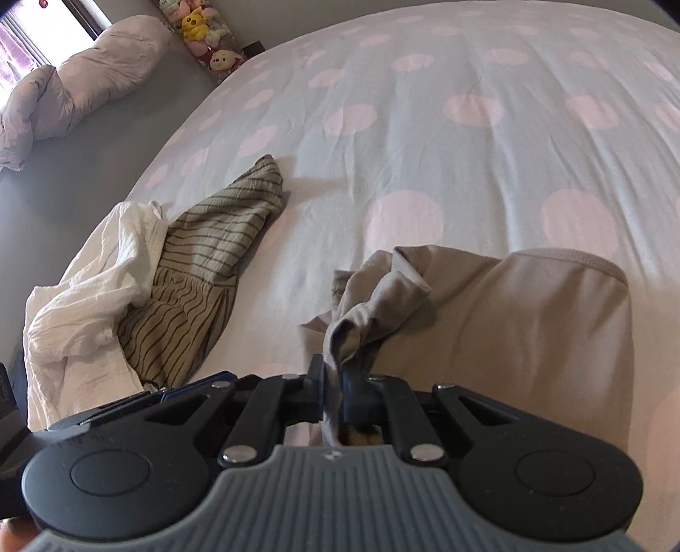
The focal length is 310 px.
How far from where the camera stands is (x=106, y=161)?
1119 millimetres

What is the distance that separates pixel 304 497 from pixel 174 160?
675 mm

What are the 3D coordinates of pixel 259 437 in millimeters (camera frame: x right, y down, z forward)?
(-16, 32, 60)

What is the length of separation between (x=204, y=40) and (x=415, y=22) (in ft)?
4.836

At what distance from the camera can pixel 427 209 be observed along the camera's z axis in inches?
9.66

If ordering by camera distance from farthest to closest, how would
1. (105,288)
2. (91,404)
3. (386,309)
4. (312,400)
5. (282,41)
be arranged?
(282,41) > (105,288) > (91,404) > (386,309) > (312,400)

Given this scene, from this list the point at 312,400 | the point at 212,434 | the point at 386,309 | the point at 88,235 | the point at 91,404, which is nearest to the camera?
the point at 212,434

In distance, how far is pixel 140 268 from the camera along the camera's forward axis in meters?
0.320

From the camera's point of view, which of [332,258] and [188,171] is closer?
[332,258]

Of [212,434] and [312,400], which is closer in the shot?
[212,434]

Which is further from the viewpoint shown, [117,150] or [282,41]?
[282,41]

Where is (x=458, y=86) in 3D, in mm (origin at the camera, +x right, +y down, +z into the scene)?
(153, -248, 319)

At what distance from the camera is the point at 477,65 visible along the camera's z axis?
334mm

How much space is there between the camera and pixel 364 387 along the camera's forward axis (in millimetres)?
92

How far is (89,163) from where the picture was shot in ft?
3.409

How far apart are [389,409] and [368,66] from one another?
1.748 ft

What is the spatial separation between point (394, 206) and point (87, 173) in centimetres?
148.0

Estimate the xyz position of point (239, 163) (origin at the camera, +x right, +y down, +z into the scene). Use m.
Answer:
(-0.134, -0.169, 0.406)

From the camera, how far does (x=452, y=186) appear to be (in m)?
0.247

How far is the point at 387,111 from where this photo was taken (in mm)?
336

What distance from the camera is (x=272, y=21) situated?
4.337 feet

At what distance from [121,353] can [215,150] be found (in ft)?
1.216

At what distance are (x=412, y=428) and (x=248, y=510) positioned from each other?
0.039 metres
